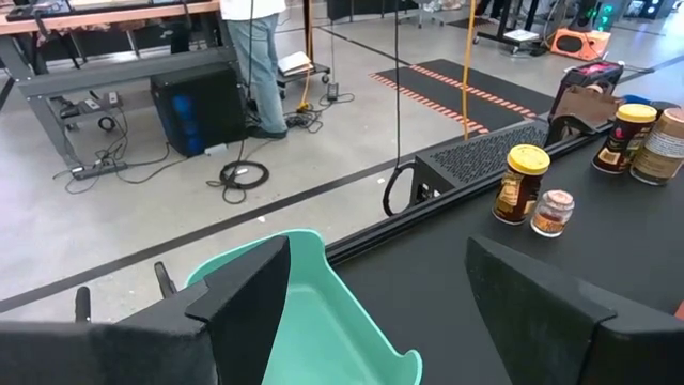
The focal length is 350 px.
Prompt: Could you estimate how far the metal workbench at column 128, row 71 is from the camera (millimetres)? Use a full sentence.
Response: The metal workbench at column 128, row 71 has a depth from the camera of 2084 mm.

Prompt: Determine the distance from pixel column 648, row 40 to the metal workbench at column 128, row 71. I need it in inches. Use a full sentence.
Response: The straight-line distance between pixel column 648, row 40 and the metal workbench at column 128, row 71 is 203 in.

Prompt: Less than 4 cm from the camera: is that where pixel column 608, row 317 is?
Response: No

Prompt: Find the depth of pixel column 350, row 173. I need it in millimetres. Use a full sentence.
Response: The estimated depth of pixel column 350, row 173 from the camera is 2118 mm.

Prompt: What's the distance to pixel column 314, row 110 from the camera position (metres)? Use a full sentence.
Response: The distance between the lens and pixel column 314, row 110 is 2.83 m.

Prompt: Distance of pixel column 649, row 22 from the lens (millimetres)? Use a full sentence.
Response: The camera is separated from pixel column 649, row 22 by 4451 mm.

